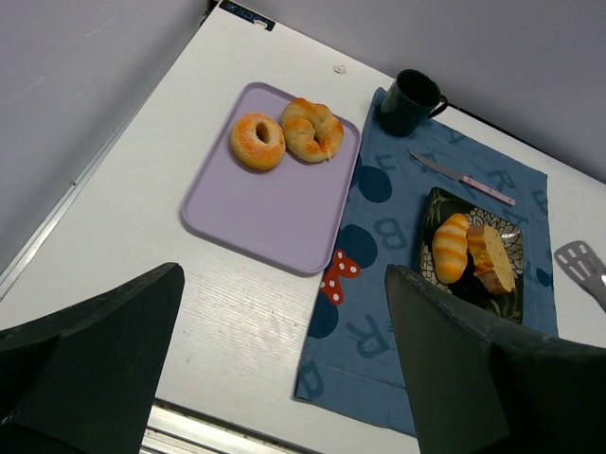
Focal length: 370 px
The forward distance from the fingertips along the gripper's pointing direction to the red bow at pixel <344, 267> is 22.3 cm.
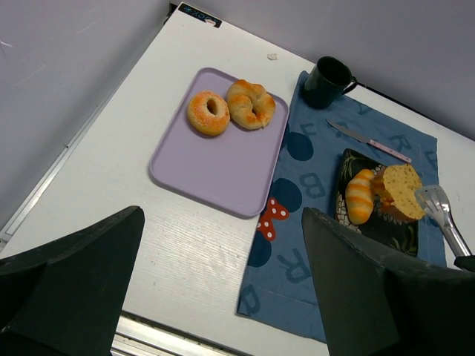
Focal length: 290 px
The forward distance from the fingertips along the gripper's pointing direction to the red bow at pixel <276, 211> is 21.9 cm.
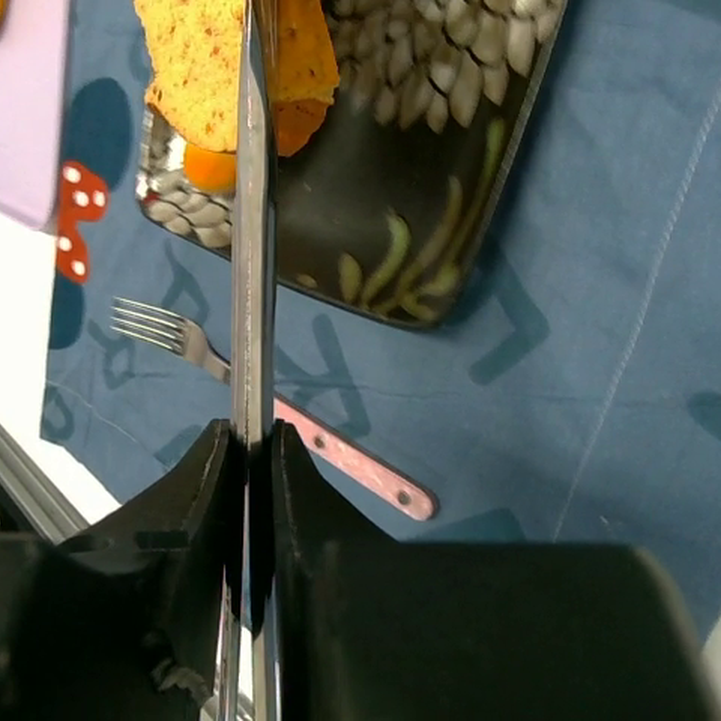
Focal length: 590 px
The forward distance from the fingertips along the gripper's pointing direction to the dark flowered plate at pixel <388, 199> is 11.1 cm.
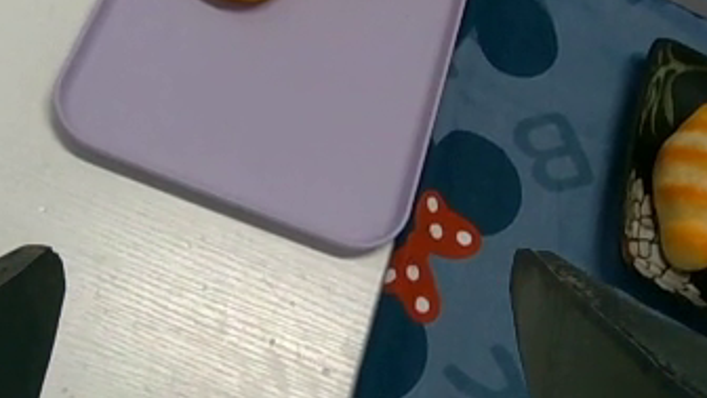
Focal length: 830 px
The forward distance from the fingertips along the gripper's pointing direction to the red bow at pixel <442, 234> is 21.3 cm.
